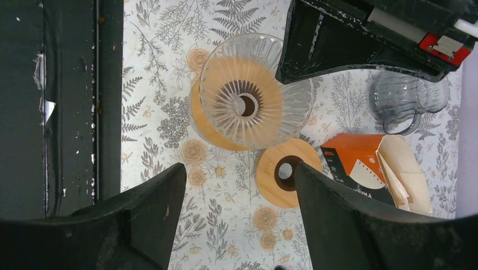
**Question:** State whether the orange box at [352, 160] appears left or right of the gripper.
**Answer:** Right

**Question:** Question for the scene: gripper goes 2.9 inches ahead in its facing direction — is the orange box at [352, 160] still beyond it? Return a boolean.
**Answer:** True

